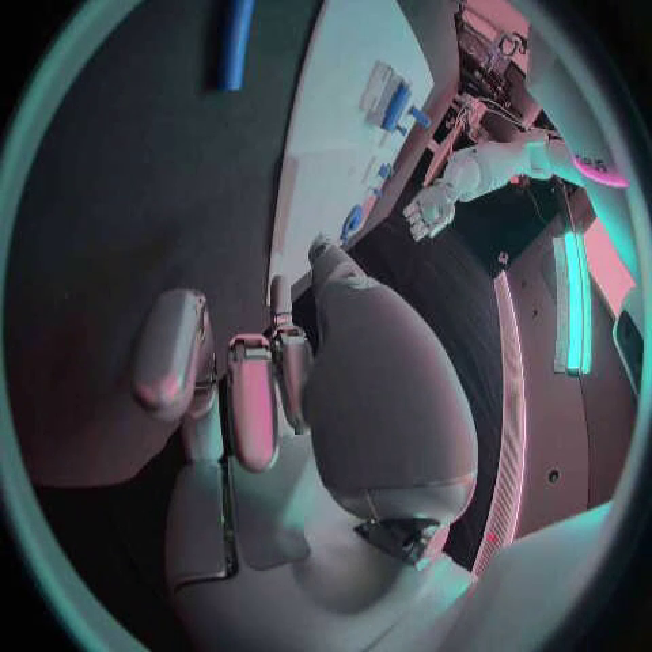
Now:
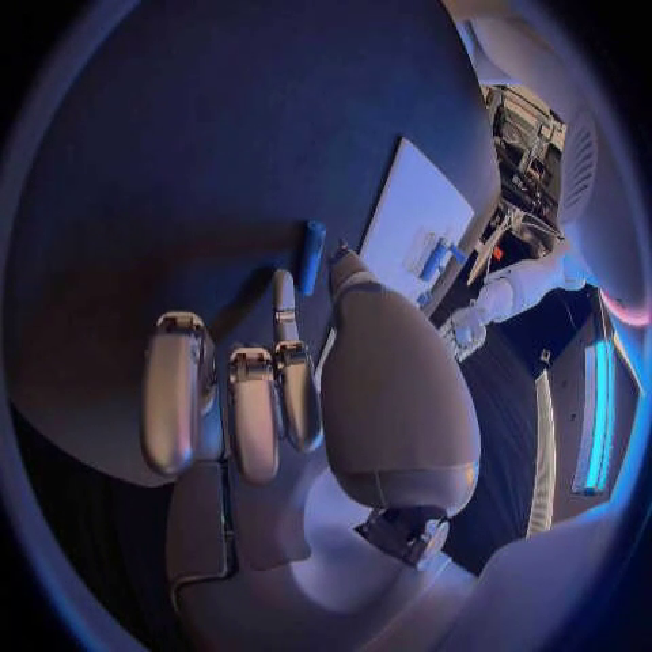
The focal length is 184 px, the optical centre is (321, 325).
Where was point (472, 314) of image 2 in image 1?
[437, 192]
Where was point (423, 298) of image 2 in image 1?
[384, 170]
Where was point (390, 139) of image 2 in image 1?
out of view
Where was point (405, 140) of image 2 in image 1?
out of view
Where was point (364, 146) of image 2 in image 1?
out of view
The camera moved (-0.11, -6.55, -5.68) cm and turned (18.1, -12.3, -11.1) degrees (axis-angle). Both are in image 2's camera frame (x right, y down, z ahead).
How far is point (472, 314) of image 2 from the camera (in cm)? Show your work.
In image 1: (437, 192)
Lens distortion: too large to triangulate
Estimated depth ≈ 39.9 cm
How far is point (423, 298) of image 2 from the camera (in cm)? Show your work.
In image 1: (384, 170)
Lens distortion: too large to triangulate
Estimated depth ≈ 39.3 cm
